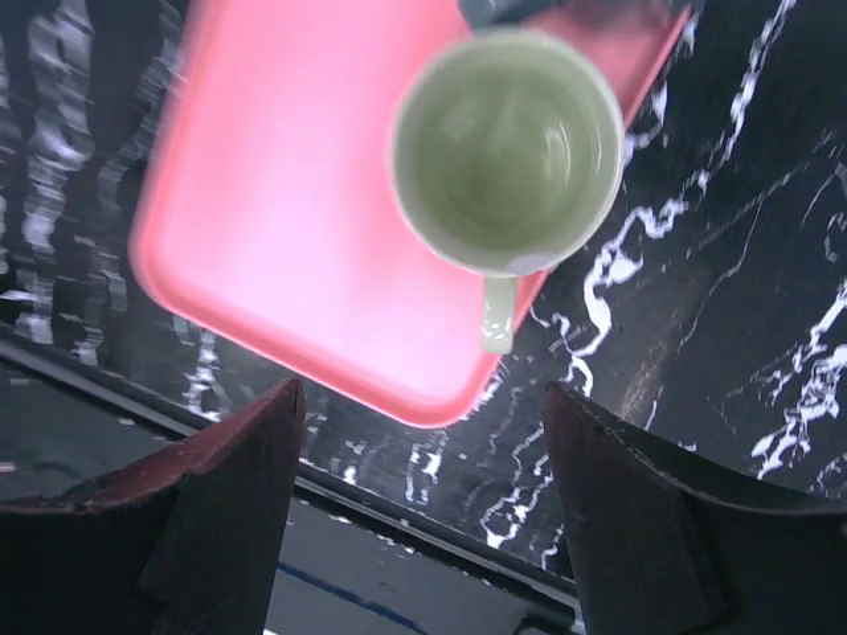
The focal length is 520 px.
From the point of view of a person staring straight into this camera, is the pink tray at (x=278, y=197) toward their right or left?
[A] right
[B] left
A
Coming at the pale green mug from the side nearest the gripper: is that from the left or right in the image?
[A] right
[B] left
B
